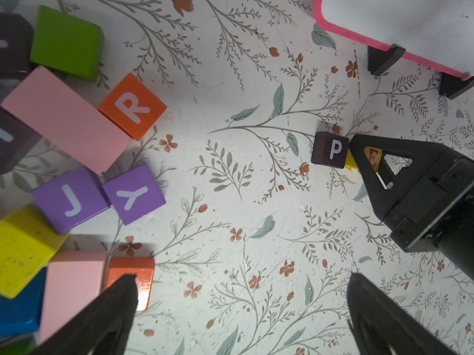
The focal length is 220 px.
The approach-axis offset between the TCP and the long pink bar near <66, 118> is 0.065 m.
In the left-right direction, the long pink bar near <66, 118> is displaced from the claw by 0.107 m to the left.
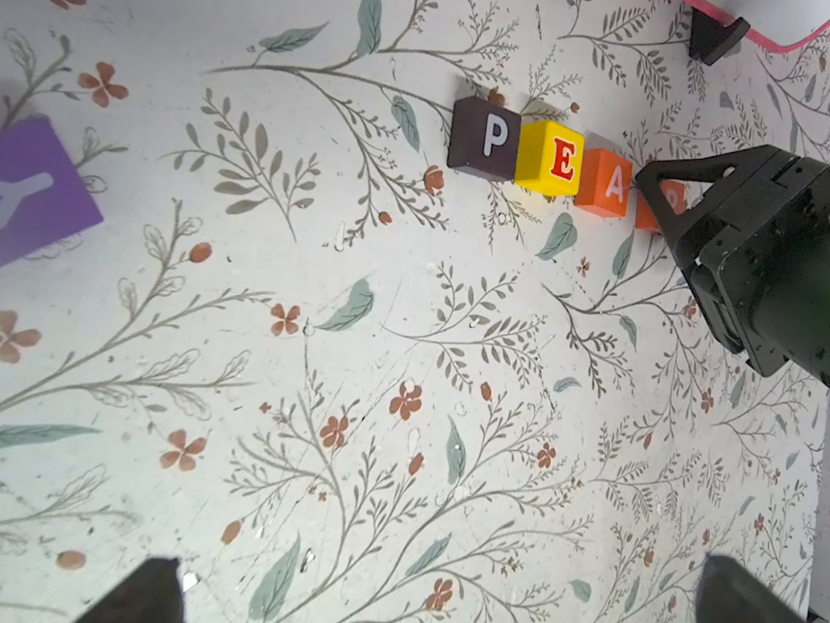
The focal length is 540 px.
The approach-axis offset between the TCP and the block is 0.228 m.
In the left-right direction, the block is displaced from the claw by 0.087 m to the right.
